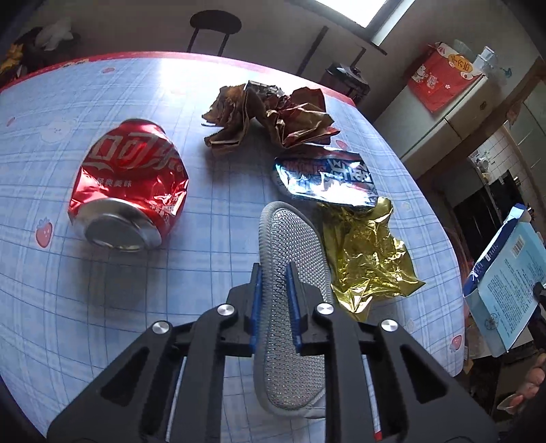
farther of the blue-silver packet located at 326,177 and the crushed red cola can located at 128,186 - The blue-silver packet
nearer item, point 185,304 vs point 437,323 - Point 185,304
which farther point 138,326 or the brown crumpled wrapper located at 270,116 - The brown crumpled wrapper located at 270,116
